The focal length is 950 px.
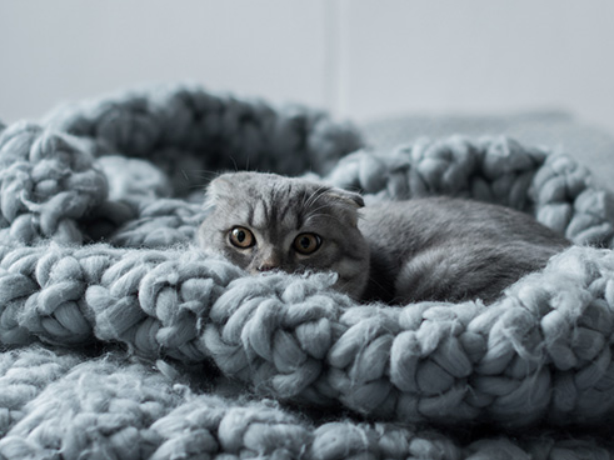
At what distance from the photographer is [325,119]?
1.09 m

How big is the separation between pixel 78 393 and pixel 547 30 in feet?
5.47

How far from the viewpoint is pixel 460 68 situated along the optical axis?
2.09 m

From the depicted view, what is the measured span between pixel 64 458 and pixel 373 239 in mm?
413

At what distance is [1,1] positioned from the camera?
242 centimetres

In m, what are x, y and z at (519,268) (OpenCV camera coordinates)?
(0.16, 0.03, 0.70)

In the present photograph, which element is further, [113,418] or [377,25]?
[377,25]

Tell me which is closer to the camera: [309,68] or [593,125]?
[593,125]

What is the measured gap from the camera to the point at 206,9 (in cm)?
235

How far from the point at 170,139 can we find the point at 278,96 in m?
1.31

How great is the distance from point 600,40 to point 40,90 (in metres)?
1.36

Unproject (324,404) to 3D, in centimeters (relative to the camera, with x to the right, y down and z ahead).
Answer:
(1, 10, 53)

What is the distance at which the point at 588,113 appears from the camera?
1993 millimetres

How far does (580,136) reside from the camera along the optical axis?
4.90 ft

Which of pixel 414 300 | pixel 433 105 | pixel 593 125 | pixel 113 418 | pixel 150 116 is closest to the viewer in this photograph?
pixel 113 418

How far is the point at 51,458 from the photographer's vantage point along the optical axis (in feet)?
1.55

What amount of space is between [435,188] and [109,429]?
1.54 ft

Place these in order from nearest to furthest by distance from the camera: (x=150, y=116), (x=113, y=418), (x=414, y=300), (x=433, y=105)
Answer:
(x=113, y=418), (x=414, y=300), (x=150, y=116), (x=433, y=105)

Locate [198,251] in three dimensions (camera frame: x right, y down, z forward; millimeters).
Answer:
(-70, 14, 615)

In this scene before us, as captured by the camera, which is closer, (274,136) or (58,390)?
(58,390)

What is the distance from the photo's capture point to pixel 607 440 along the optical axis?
55cm

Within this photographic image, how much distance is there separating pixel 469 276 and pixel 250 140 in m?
0.40

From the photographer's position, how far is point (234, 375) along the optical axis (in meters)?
0.54
